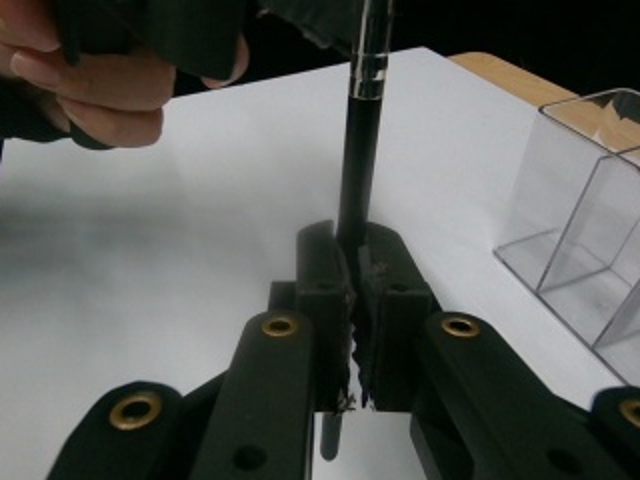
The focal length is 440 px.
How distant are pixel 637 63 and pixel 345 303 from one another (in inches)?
60.05

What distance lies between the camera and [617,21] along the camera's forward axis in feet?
4.072

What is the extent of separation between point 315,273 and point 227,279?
20.6 centimetres

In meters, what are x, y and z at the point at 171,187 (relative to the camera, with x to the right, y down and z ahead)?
(-0.124, -0.044, 0.357)

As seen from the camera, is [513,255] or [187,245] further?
[187,245]

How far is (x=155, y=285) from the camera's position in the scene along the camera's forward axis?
27.7 centimetres

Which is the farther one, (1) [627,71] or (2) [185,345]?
(1) [627,71]

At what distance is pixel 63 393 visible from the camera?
0.222 meters

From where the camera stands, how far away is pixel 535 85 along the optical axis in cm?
50.9

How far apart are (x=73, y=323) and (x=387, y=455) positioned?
0.196 m

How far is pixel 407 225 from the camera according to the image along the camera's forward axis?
0.313 metres

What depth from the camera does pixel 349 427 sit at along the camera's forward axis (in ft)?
0.677

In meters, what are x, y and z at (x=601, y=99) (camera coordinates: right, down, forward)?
(0.147, -0.074, 0.232)

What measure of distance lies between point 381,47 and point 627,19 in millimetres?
1518

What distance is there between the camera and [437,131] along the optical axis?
410mm

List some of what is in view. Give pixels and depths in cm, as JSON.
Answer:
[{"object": "organiser", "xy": [639, 231], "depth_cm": 19.1}]

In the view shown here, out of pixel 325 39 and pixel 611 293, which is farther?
pixel 611 293

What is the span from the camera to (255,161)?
1.250 feet
